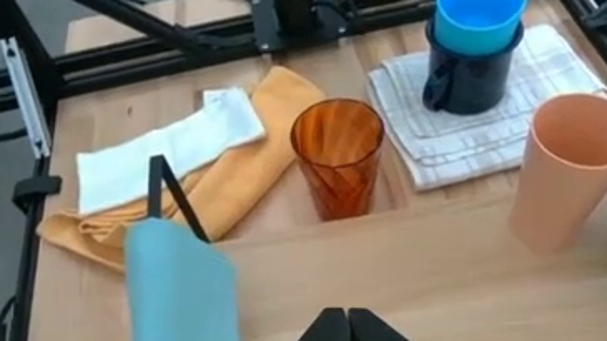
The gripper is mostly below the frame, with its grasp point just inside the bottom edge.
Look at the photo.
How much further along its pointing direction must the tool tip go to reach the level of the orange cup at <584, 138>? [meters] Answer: 0.340 meters
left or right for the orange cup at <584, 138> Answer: Right
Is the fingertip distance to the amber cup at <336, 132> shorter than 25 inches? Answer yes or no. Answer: Yes
